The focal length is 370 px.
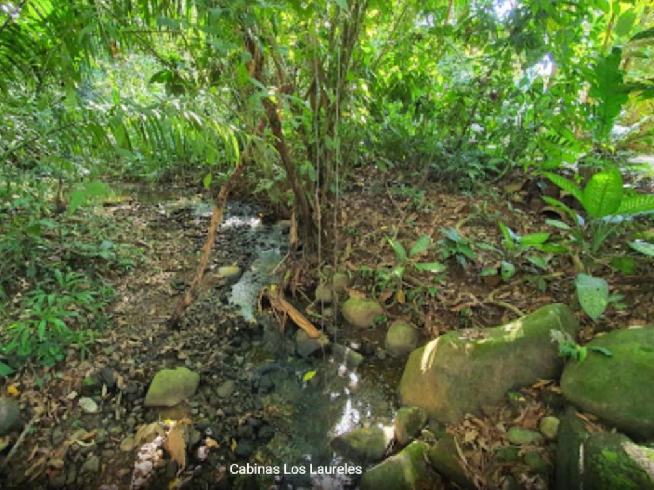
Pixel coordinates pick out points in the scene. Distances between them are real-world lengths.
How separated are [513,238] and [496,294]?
40 centimetres

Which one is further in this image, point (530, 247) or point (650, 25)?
point (650, 25)

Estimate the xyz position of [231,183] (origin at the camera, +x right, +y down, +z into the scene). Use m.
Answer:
(-0.66, -0.42, 2.46)

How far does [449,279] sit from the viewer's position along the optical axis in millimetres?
2765

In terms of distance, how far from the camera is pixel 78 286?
2.53m

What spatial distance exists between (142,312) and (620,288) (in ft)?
10.2

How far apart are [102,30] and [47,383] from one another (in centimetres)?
184

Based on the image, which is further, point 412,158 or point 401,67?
point 412,158

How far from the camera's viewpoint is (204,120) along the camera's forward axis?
178 cm

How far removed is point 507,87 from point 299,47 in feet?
6.14

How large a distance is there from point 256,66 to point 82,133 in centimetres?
101

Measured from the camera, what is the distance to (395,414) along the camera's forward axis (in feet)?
7.01

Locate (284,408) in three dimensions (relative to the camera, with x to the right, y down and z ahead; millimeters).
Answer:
(-259, 974, 2169)

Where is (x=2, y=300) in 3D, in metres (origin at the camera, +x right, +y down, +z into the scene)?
(-2.13, 0.36, 2.23)

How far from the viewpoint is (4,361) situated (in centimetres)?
188

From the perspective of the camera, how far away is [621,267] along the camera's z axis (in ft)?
7.37

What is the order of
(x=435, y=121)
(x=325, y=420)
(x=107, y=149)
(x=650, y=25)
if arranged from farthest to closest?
(x=650, y=25) → (x=435, y=121) → (x=325, y=420) → (x=107, y=149)

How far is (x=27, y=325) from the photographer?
2.00 metres

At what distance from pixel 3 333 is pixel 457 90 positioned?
381 cm

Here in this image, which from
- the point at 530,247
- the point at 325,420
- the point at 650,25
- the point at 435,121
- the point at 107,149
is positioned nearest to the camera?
the point at 107,149

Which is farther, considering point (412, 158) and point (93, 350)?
point (412, 158)

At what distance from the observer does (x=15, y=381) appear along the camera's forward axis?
1.84m

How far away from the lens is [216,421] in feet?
6.55
